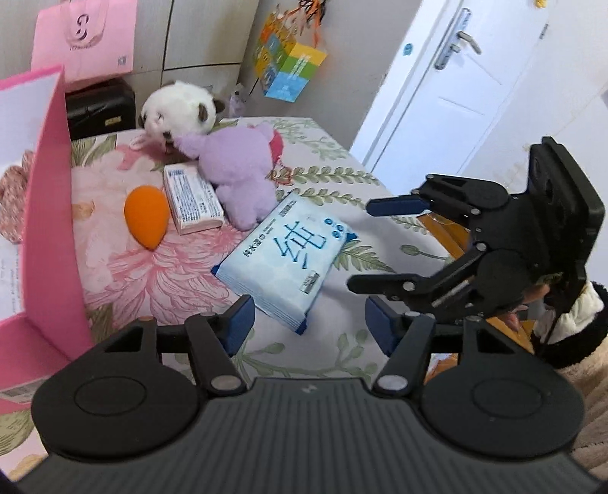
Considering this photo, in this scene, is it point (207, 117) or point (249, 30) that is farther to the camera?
point (249, 30)

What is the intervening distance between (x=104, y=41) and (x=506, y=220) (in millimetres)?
900

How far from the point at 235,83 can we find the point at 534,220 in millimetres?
1179

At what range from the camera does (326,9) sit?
0.63 meters

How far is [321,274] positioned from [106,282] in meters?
0.17

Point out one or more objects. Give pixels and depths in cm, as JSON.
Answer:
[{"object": "white door", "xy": [456, 87], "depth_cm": 76.5}, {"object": "white panda plush", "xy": [177, 112], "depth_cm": 22.6}, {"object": "purple plush", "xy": [238, 171], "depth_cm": 24.5}, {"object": "flowered tabletop", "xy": [342, 182], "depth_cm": 36.0}, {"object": "small tissue packet", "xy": [192, 200], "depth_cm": 23.0}, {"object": "orange egg-shaped sponge", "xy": [146, 217], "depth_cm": 19.3}]

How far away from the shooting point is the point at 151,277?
19.4 centimetres

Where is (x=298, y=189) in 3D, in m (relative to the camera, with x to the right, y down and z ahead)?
(-0.010, -0.052, 0.319)

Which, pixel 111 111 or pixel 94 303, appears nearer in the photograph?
pixel 94 303

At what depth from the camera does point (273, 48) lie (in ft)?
2.31

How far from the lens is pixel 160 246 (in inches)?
8.42

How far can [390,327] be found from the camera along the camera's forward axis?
0.336 ft

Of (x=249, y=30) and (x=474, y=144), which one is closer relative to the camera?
(x=249, y=30)

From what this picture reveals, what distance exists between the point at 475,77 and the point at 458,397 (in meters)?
1.10

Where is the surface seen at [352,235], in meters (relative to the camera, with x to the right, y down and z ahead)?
(0.044, 0.001, 0.279)

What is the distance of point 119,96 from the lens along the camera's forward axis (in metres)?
0.58

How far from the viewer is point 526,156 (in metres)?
1.08

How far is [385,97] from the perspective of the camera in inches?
25.79
